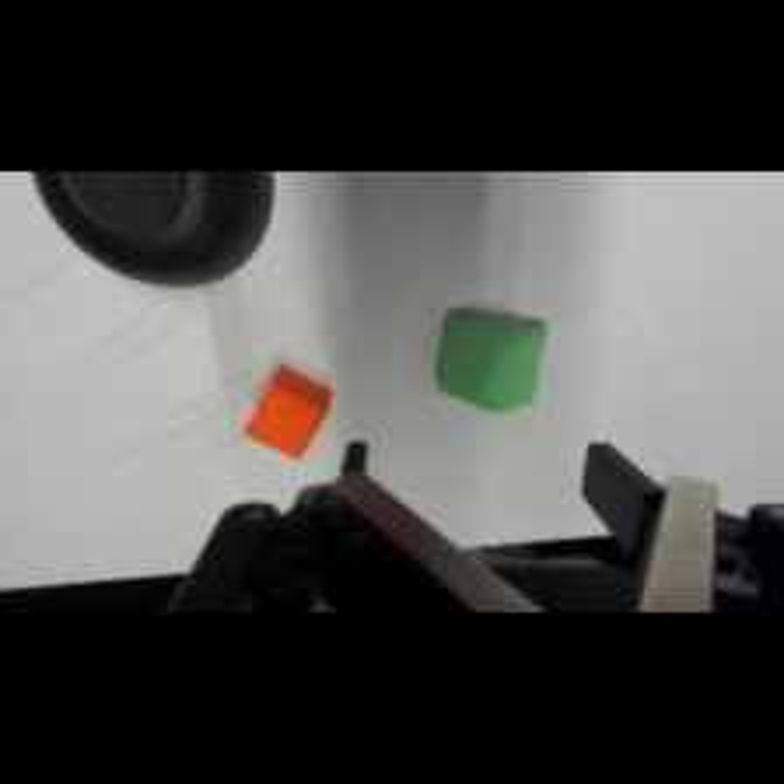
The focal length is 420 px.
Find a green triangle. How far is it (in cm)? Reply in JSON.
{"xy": [491, 355], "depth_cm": 37.0}
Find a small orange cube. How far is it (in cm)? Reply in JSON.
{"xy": [288, 411], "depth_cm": 36.9}
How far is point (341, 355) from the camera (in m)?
0.404
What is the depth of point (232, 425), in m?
0.421
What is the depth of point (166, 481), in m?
0.437
